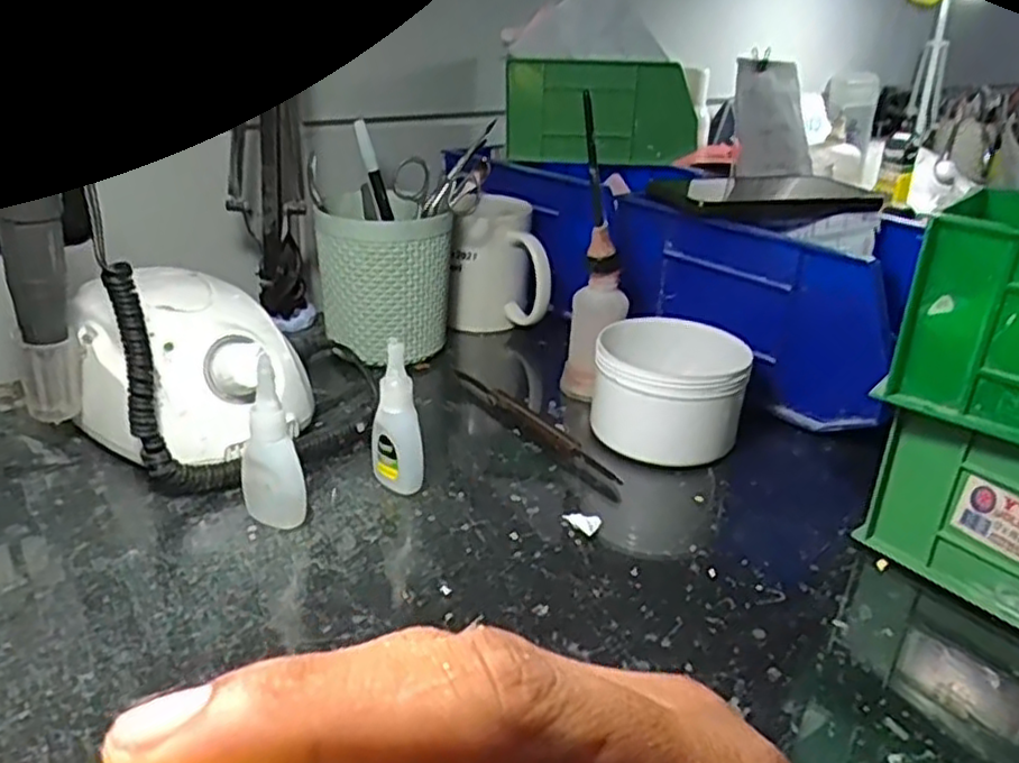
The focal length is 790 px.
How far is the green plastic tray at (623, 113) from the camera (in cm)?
66.5
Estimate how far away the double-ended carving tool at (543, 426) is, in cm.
50.1
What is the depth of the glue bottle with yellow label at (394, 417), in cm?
41.9
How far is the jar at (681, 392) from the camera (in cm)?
48.7
